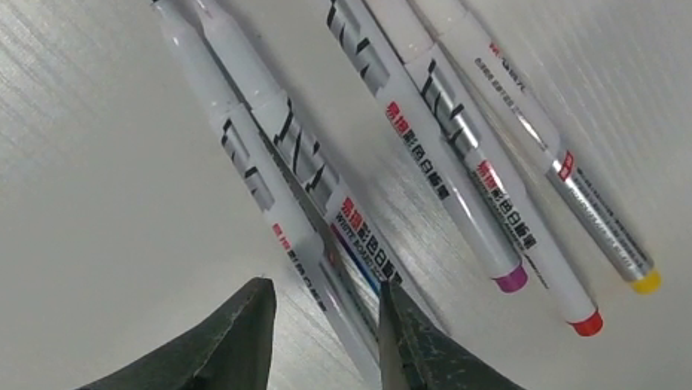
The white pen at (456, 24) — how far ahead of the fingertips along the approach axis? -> Still 0.05 meters.
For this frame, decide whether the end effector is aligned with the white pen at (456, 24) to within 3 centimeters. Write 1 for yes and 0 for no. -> 0
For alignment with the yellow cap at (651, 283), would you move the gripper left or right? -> The yellow cap at (651, 283)? right.
